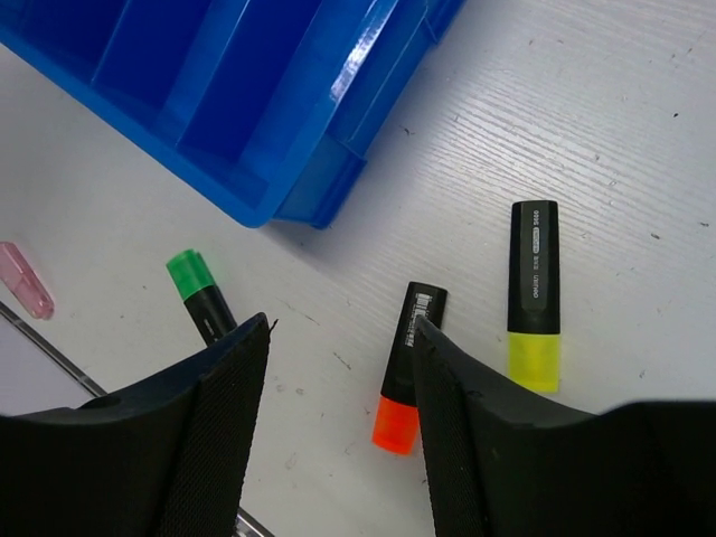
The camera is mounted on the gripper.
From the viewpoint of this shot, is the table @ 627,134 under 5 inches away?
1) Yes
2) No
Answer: 2
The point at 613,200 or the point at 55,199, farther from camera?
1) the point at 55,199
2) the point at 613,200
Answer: 1
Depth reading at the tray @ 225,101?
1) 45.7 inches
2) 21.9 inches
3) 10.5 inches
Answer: 3
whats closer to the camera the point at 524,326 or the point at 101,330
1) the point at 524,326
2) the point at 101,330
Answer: 1
